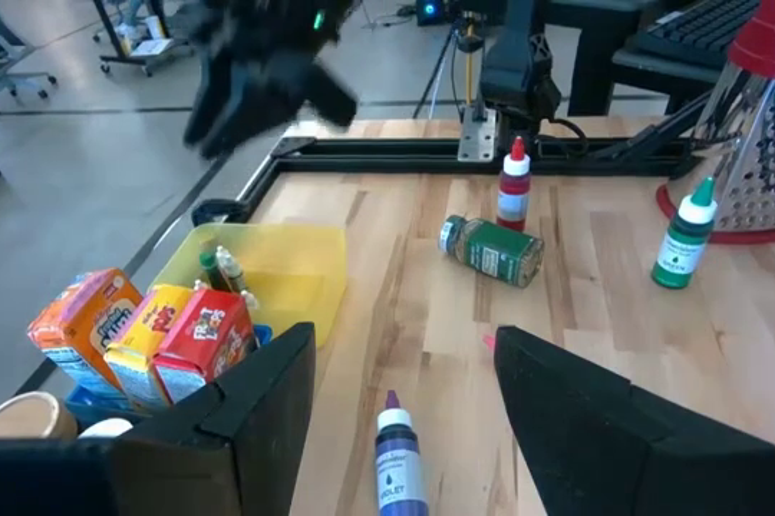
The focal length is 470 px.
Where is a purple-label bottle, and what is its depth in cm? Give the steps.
Pixel: (396, 457)
Endpoints: (376, 455), (419, 452)
Apparent span = √((419 − 376)² + (455 − 452)²) = 43 px
Actual span ≈ 3.5 cm
Depth = focal length × actual span ÷ apparent span = 470 × 3.5 ÷ 43 = 38.3 cm
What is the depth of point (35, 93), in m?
4.15
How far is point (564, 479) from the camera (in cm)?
7.7
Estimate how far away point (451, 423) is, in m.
0.42
